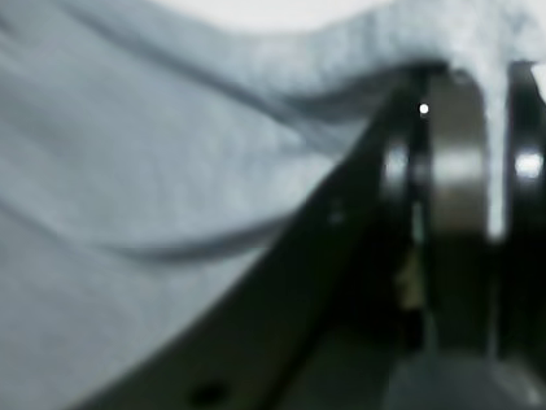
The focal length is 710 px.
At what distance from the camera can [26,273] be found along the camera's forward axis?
0.965 ft

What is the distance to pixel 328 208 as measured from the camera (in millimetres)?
88

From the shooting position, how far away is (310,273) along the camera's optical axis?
78 mm

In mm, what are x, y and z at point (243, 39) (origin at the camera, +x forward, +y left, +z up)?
(290, 11, 65)

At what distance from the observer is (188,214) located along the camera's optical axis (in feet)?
0.904

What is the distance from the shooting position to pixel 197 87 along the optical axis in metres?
0.282

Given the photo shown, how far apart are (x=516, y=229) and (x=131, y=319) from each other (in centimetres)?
21.7

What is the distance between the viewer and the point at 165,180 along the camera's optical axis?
281 millimetres

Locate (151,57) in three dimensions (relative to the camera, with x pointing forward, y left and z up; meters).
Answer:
(0.293, 0.044, 0.057)

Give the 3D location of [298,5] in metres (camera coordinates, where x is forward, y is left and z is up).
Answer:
(0.295, -0.011, 0.082)

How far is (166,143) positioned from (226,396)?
0.743ft

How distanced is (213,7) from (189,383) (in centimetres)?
24.8

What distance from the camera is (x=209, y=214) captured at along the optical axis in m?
0.272

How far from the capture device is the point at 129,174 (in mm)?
290

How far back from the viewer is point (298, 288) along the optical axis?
0.249ft
